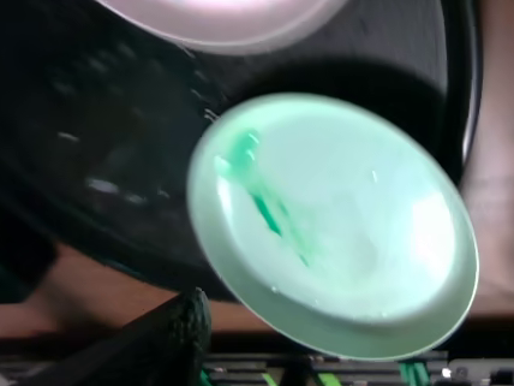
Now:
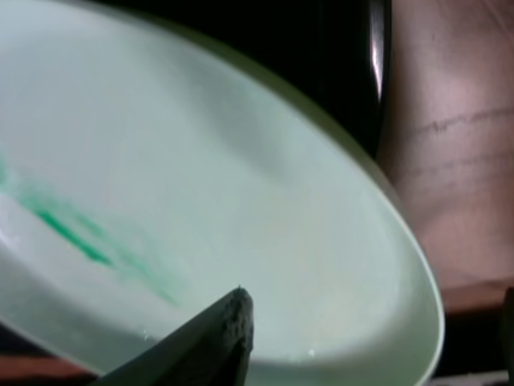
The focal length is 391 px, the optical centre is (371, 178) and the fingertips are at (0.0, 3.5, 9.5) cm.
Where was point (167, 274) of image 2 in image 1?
[313, 244]
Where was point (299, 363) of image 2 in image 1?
[372, 322]
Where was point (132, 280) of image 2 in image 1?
[288, 247]
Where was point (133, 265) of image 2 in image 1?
[295, 236]
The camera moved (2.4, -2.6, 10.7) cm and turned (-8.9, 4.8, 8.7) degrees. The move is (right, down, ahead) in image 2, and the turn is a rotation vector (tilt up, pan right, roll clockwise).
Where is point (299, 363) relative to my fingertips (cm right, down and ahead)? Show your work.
Same point in image 1: (372, 322)
Lens distortion: small
With the camera's turn undone = (372, 322) rotated by (8.9, -4.8, -8.7) degrees = (356, 257)
Parallax in y = 257 - 363 = -106 px
Pixels from centre = 257 - 178 = 79 px
Depth = (focal length * move down - pixels from centre * move ahead) / parallax = (391 * (-2.6) - 79 * 10.7) / (-106) = (-1016.6 - 845.3) / (-106) = -1861.9 / (-106) = 17.6 cm
Right of the camera = (x - centre x) * depth / focal length = (299 - 371) * 17.6 / 391 = -3.2 cm
Down from the camera = (y - centre y) * depth / focal length = (363 - 178) * 17.6 / 391 = 8.3 cm
From the fingertips = (right, down, depth) - fingertips = (-3.2, 8.3, 17.6) - (0.0, 3.5, 9.5) = (-3.2, 4.8, 8.1) cm
Between the fingers? no
